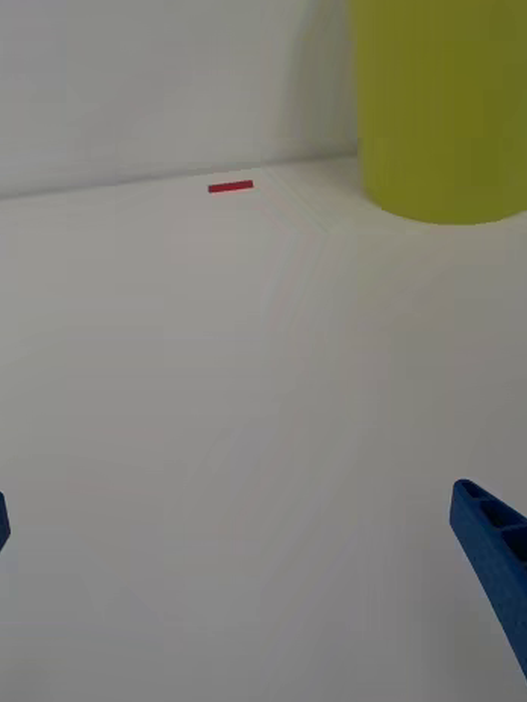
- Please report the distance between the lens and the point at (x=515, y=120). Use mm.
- About 444 mm.
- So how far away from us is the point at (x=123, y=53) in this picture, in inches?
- About 21.4 in.
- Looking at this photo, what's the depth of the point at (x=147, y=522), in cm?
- About 29.3 cm.
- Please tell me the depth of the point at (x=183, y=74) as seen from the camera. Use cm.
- About 56.3 cm.
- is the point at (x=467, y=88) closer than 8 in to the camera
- No.
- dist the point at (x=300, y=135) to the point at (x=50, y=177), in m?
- About 0.267 m.
